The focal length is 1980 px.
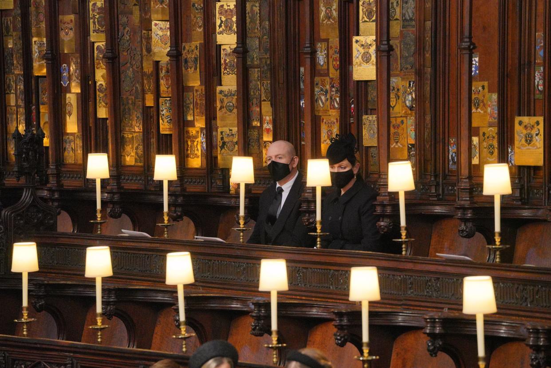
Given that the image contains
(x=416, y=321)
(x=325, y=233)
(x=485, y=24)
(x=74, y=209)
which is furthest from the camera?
(x=74, y=209)

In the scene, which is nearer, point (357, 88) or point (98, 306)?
point (98, 306)

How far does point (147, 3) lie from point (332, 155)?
739cm

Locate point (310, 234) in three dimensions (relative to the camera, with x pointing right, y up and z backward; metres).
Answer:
(0.27, -0.38, -15.05)

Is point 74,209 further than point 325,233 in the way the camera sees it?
Yes

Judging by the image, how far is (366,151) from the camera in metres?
19.2

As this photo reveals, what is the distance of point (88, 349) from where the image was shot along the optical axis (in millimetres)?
11719

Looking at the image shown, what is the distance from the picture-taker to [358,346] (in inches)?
493

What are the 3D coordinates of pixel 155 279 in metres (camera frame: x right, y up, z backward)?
(-0.97, -0.78, -16.00)

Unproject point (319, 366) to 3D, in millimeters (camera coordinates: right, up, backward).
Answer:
(189, -790, -8547)

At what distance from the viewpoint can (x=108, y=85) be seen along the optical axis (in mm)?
20797

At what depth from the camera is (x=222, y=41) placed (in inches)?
829

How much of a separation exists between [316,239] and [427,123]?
3.55 m

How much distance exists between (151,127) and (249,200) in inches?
155

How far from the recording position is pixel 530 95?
1680cm

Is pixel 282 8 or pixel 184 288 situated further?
pixel 282 8

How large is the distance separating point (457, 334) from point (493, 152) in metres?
6.13

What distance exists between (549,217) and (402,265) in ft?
8.16

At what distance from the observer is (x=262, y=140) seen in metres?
20.6

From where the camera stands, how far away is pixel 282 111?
797 inches

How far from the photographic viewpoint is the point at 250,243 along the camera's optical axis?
16.7 meters

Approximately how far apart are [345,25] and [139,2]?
3697mm

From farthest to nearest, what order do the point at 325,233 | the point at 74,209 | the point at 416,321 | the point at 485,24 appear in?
the point at 74,209 > the point at 485,24 > the point at 325,233 > the point at 416,321
